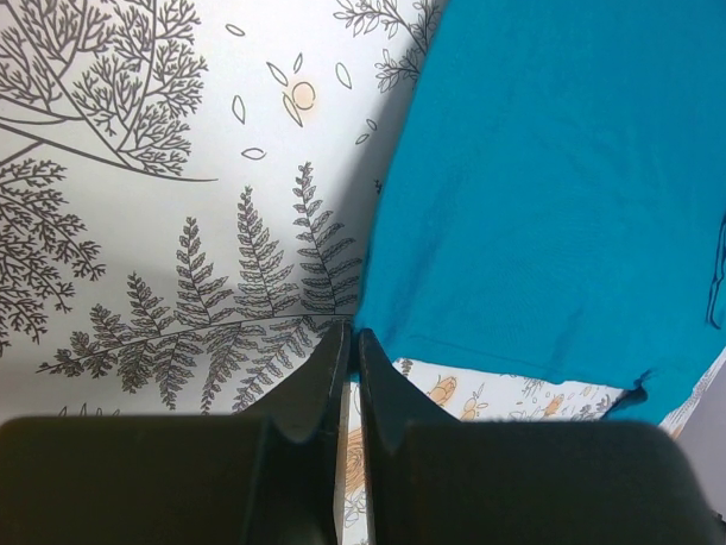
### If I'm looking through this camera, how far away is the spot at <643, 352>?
The distance between the lens and the spot at <643, 352> is 15.0 inches.

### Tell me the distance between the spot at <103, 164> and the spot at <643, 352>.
The distance from the spot at <103, 164> to the spot at <643, 352> is 16.1 inches.

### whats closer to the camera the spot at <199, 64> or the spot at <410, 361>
Of the spot at <199, 64> and the spot at <410, 361>, the one in front from the camera's view is the spot at <199, 64>.

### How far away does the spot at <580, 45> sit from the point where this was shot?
Measured from the camera, the spot at <580, 45> is 7.3 inches away.

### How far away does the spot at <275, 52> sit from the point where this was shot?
Measured from the camera, the spot at <275, 52> is 4.8 inches away.

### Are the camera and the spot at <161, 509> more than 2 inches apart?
no

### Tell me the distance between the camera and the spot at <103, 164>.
The spot at <103, 164> has a depth from the camera of 4.2 inches.

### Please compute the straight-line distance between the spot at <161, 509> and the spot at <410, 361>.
The 3D distance between the spot at <161, 509> and the spot at <410, 361> comes to 7.2 inches.

